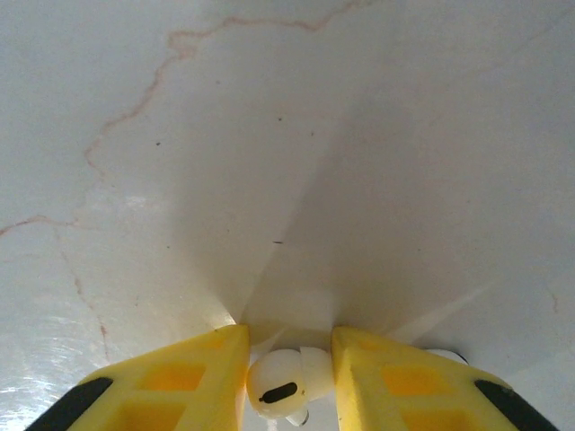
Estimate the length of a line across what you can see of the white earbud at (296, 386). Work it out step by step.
Actual size ≈ 2.1 cm
Edge pixels: (247, 391), (333, 383)
Size in the image = sqrt((333 - 247)^2 + (391 - 383)^2) = 86 px
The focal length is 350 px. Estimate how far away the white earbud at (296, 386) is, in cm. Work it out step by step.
Depth = focal length * actual size / size in the image = 350 * 2.1 / 86 = 8.5 cm
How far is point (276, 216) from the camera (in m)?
0.07
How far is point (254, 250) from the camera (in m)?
0.08
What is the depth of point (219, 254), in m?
0.08
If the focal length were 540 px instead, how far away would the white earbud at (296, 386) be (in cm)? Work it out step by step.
Depth = focal length * actual size / size in the image = 540 * 2.1 / 86 = 13.2 cm
